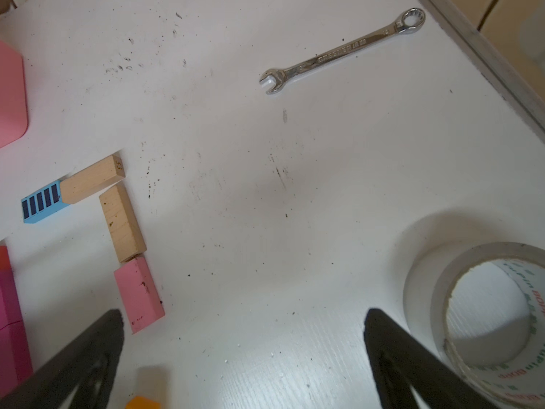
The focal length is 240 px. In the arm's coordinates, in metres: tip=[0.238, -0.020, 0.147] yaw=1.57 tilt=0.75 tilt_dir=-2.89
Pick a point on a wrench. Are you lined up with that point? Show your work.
Wrench: at (343, 48)
Where the gripper would land if lowered vertically: (274, 285)
Gap right in the image ~ 0.082 m
Gap up in the image ~ 0.232 m
Image right, in the arm's axes = (cos(yaw), sin(yaw)) = (cos(1.57), sin(1.57)) = (0.001, 1.000)
Image up, in the arm's axes = (-sin(yaw), cos(yaw)) = (-1.000, 0.001)
Move = gap right * image right + gap up * image up = 0.082 * (0.001, 1.000) + 0.232 * (-1.000, 0.001) = (-0.232, 0.082) m
Target = tip + move = (0.238, -0.020) + (-0.232, 0.082) = (0.006, 0.062) m
Length of the move = sqrt((-0.232)**2 + 0.082**2) = 0.246 m
Lined up (within 0.02 m)? 0.246 >= 0.02, so no
